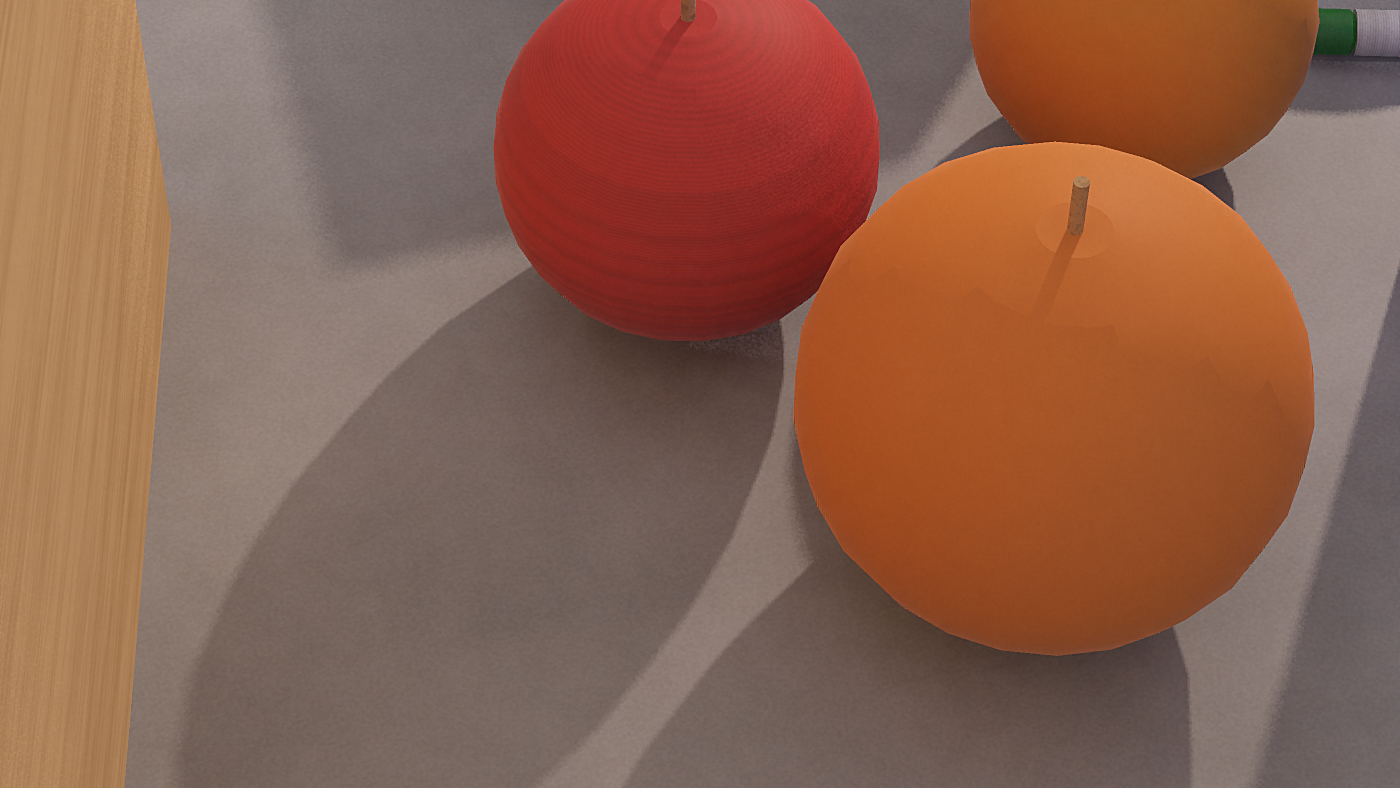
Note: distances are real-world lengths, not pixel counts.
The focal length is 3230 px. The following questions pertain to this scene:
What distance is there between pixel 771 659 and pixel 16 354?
0.155m

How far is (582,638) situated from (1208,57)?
0.150 m

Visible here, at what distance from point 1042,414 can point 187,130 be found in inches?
8.13

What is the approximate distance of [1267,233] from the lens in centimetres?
59.6

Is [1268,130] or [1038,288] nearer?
[1038,288]

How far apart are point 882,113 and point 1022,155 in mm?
112

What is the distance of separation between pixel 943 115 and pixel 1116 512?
15.4 cm

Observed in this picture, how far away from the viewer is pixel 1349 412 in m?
0.567

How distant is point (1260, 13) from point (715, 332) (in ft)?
0.365

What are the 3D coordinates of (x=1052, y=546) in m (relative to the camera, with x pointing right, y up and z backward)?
(0.053, -0.023, -0.483)

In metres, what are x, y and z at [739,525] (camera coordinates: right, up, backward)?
(0.007, -0.022, -0.549)

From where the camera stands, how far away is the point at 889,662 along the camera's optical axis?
53.0 cm

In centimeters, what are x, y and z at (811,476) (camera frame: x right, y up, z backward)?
(1.8, -1.3, -51.1)

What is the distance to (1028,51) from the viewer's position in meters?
0.572

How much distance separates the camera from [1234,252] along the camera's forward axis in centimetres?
49.5

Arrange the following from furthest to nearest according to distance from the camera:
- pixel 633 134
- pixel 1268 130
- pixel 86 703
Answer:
pixel 1268 130 → pixel 633 134 → pixel 86 703

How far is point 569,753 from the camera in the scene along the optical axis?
517 mm

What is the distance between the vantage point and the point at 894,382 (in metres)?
0.487

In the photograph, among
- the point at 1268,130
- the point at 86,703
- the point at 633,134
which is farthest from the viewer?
the point at 1268,130

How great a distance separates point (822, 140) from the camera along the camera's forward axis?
540 millimetres

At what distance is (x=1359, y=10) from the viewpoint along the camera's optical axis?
624mm

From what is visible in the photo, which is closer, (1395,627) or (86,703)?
(86,703)
